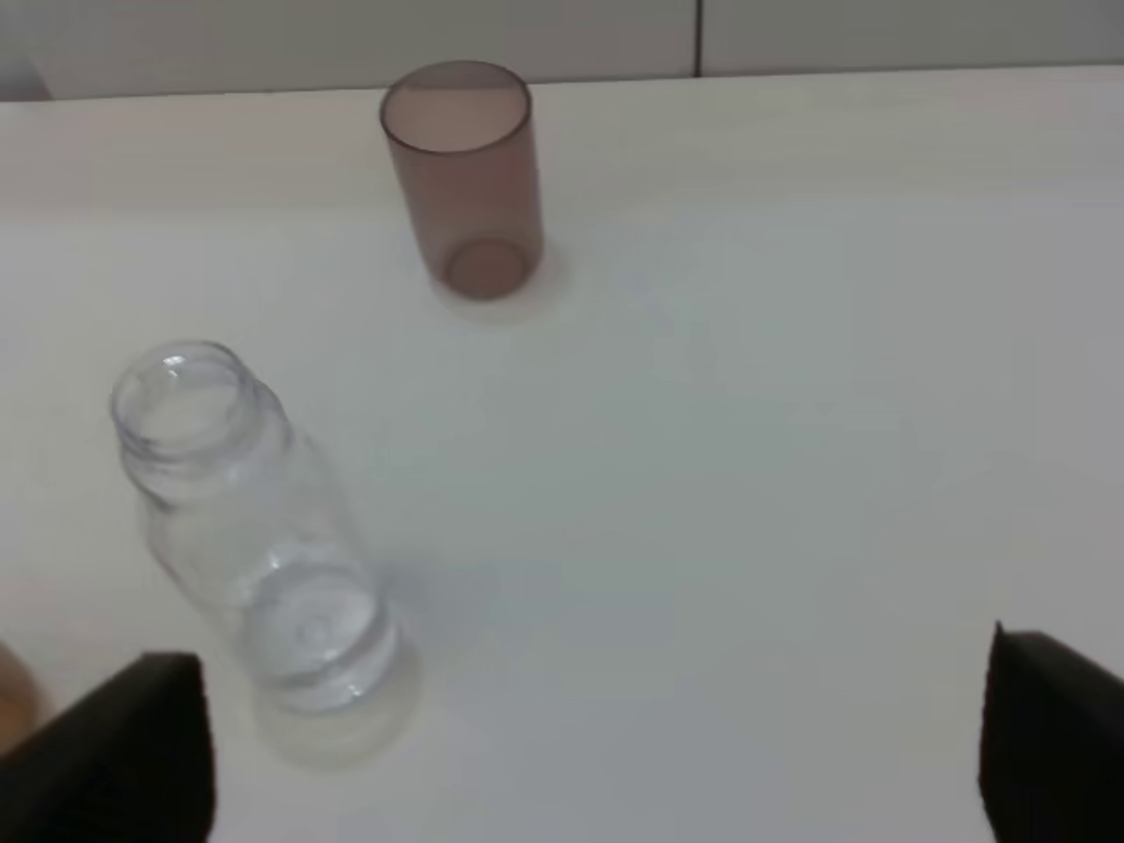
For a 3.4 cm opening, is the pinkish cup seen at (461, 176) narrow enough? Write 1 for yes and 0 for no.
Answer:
0
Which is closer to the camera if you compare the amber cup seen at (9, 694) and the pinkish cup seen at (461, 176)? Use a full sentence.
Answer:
Of the pinkish cup seen at (461, 176) and the amber cup seen at (9, 694), the one nearer the lens is the amber cup.
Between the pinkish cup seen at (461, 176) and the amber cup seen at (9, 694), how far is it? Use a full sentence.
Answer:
A string stretched from the amber cup seen at (9, 694) to the pinkish cup seen at (461, 176) would measure 28.5 cm.
